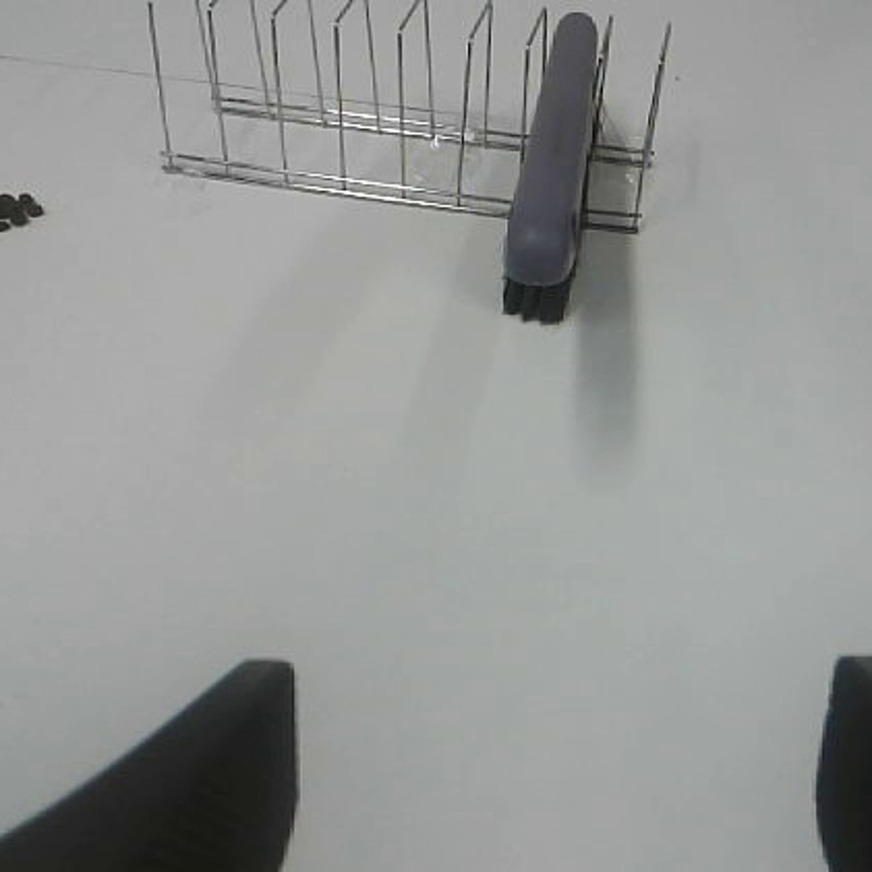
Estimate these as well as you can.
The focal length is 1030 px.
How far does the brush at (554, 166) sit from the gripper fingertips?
0.386 metres.
